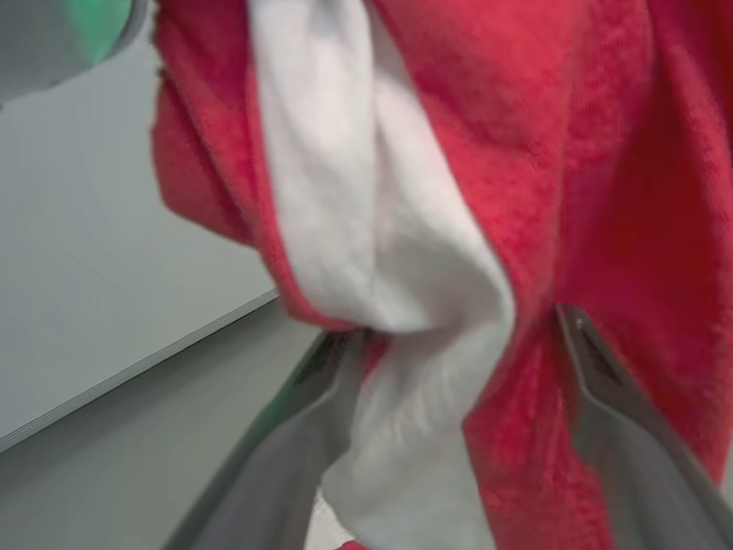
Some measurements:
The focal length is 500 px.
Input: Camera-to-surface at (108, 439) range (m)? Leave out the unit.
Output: 0.632
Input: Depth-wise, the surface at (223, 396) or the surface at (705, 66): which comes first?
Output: surface at (705, 66)
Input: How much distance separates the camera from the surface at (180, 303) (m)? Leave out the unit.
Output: 0.628
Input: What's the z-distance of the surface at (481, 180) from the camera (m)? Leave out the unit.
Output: 0.076
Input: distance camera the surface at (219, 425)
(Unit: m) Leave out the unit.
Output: 0.644
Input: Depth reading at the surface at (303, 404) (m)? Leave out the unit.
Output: 0.083
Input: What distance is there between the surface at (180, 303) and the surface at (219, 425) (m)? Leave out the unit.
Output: 0.159
